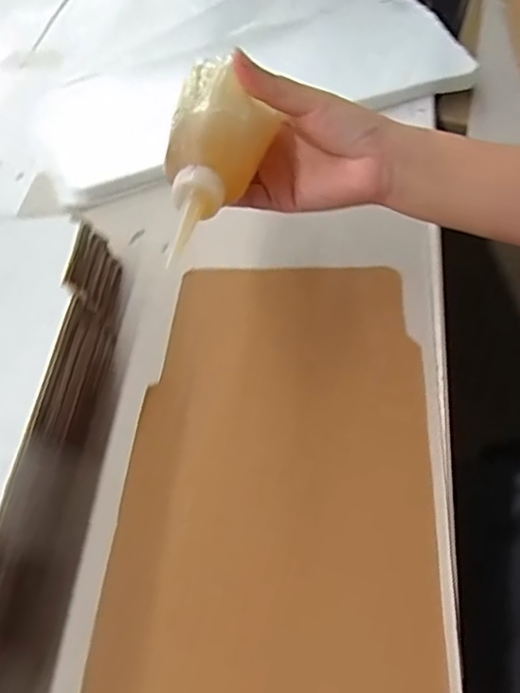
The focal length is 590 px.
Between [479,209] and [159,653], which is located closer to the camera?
[159,653]

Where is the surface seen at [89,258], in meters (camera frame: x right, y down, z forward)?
(-0.127, -0.064, 0.450)

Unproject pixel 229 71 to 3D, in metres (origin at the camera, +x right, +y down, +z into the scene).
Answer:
(-0.018, -0.163, 0.359)

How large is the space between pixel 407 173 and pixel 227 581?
0.958ft

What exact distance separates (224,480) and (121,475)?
0.069m

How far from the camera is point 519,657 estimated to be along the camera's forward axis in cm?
37.0

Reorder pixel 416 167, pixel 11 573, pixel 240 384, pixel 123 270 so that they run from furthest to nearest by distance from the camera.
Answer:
pixel 123 270 > pixel 240 384 > pixel 416 167 > pixel 11 573

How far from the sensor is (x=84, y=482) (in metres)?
0.389

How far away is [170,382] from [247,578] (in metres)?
0.144

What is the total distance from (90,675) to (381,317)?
12.13 inches

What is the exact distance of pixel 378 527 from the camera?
40.2 cm

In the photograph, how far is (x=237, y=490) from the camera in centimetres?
40.8

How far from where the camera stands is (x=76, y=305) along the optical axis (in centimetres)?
41.8

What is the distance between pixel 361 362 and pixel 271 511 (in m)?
0.130

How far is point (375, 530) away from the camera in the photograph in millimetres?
401

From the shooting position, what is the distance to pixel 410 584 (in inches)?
15.21

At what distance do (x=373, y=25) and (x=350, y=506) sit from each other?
51.4 cm

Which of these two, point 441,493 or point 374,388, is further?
point 374,388

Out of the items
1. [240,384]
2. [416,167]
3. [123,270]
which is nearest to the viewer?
[416,167]

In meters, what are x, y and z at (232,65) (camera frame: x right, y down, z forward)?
(-0.016, -0.166, 0.358)

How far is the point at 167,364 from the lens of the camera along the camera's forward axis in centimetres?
43.4

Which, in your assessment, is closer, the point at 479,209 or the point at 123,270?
the point at 479,209

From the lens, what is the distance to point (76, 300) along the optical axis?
41.4cm
